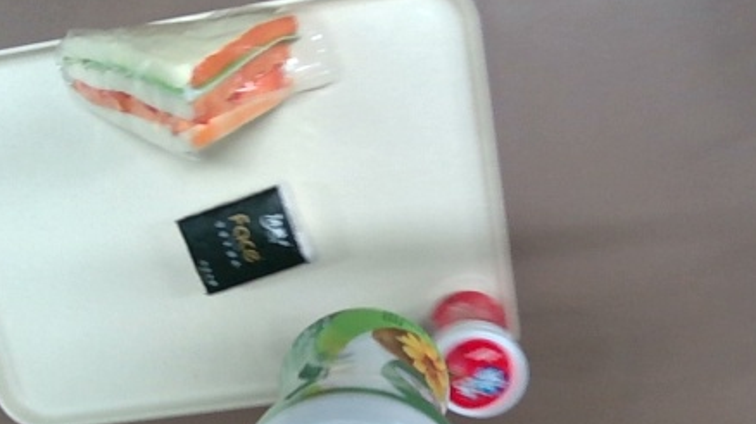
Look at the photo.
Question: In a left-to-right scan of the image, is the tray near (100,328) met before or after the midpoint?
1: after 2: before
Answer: 2

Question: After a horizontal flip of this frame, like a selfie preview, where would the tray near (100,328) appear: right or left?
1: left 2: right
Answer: 2

